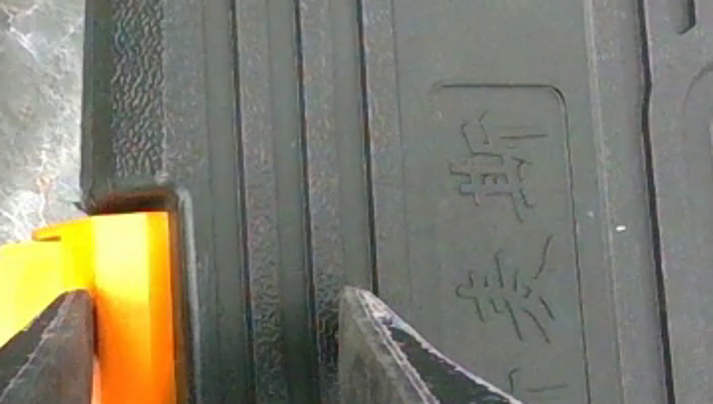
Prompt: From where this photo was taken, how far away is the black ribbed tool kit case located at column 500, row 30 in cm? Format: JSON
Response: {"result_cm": 17.5}

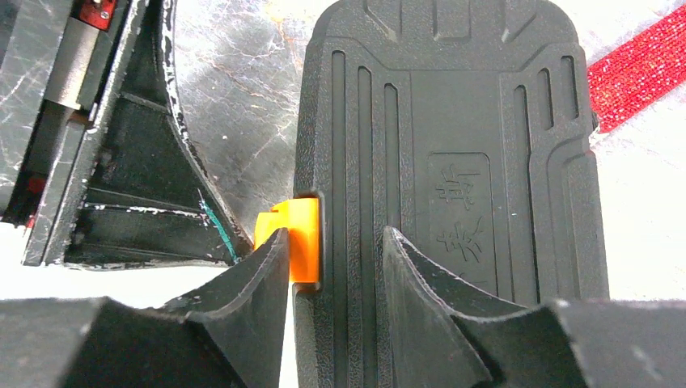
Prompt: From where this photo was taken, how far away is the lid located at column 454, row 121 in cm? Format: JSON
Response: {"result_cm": 16.3}

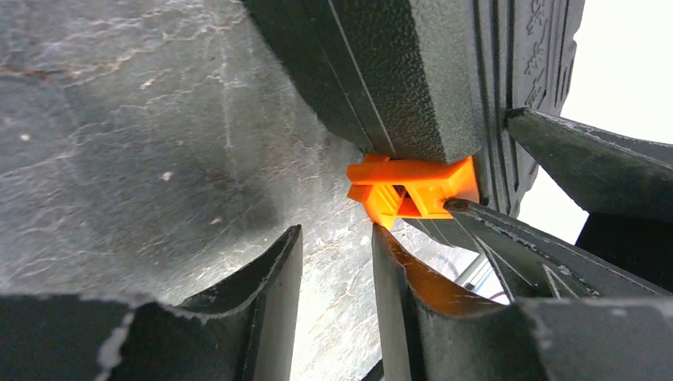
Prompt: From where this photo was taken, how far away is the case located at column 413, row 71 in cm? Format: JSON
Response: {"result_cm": 8.8}

